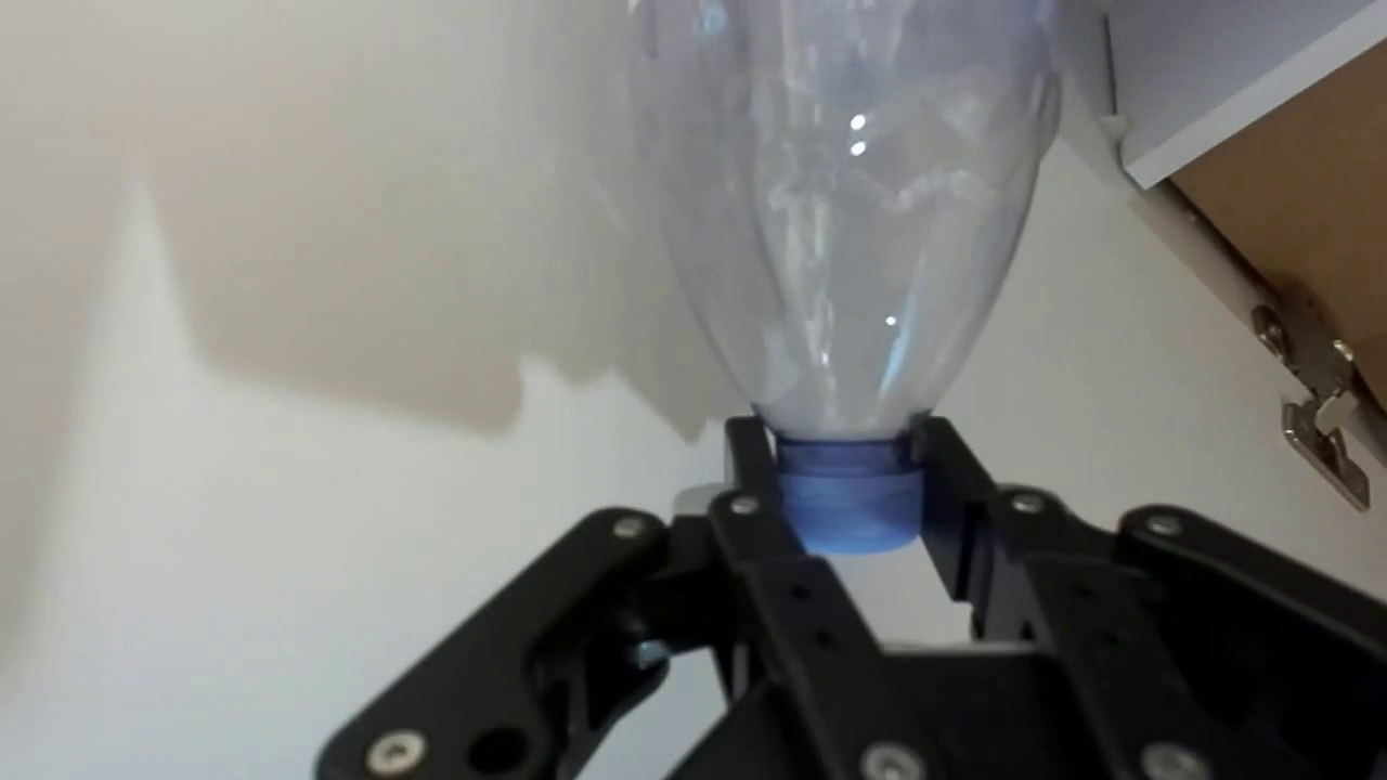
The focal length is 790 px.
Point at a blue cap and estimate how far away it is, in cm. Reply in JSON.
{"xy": [850, 480], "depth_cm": 15.3}
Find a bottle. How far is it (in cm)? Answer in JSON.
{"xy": [830, 301], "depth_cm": 15.7}
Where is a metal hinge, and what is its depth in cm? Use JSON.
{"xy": [1293, 332], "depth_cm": 39.8}
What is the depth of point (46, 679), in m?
0.13
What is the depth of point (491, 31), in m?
0.21
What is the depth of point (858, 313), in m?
0.16
